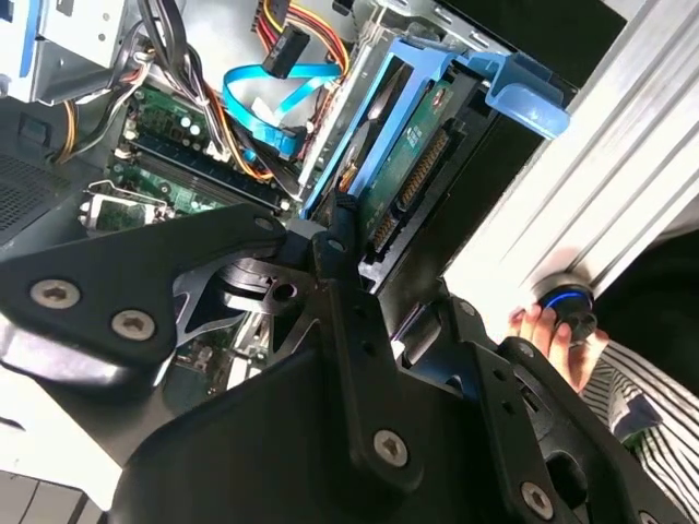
<question>What's the z-distance of the spot at (611,171) from the camera?</question>
<answer>The depth is 426 mm.</answer>
<question>I'd like to know the distance between the spot at (384,262) and the spot at (611,171).</question>
<answer>Somewhere around 399 mm.</answer>
<question>i need the depth for the spot at (494,95)</question>
<answer>Approximately 101 mm.</answer>
<question>Is the spot at (496,329) located more distant from the camera compared to the spot at (37,426)?</question>
<answer>yes</answer>
<question>What distance is the spot at (384,262) from the camera at?</question>
<answer>Roughly 128 mm.</answer>
<question>Estimate the distance from the camera to the spot at (492,226).</question>
<answer>Roughly 454 mm from the viewpoint.</answer>
